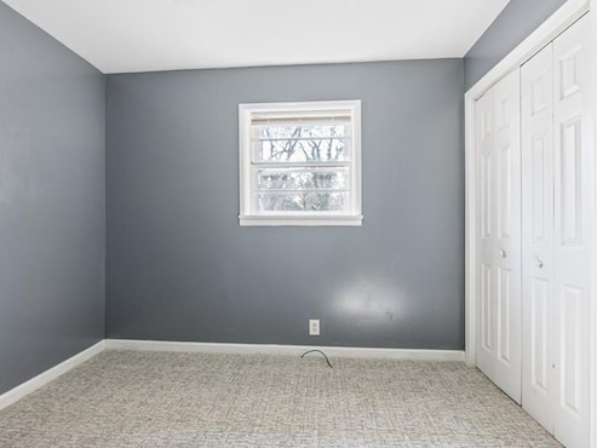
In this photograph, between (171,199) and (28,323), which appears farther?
(171,199)

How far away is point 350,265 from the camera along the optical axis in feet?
10.5

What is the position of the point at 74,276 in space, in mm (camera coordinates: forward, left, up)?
(2929, 1752, -413)

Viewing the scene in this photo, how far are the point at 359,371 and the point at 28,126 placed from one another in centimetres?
285

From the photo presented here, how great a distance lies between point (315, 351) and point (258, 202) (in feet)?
4.46

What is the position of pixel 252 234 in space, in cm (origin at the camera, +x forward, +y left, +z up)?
(327, 40, -9)

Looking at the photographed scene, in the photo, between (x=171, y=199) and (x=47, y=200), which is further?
(x=171, y=199)

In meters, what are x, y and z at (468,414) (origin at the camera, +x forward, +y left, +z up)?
(2.21, -0.97, -1.10)

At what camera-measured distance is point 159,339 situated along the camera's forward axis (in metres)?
3.32

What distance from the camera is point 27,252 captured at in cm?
244

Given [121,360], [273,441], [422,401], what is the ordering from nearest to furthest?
[273,441], [422,401], [121,360]

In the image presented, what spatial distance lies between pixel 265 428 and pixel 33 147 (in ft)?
7.59

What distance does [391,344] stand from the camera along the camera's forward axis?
316cm

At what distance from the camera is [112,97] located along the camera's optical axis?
11.0 feet

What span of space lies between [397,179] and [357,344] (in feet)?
4.60

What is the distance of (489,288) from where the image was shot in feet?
9.00

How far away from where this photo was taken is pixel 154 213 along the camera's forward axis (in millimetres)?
3321

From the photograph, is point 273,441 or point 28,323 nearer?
point 273,441

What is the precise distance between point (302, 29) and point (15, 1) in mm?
1761

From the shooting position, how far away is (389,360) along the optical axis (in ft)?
10.2

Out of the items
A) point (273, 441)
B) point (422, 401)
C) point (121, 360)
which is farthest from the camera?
point (121, 360)

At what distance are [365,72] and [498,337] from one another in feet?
7.39

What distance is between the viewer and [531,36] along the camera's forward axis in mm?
2098
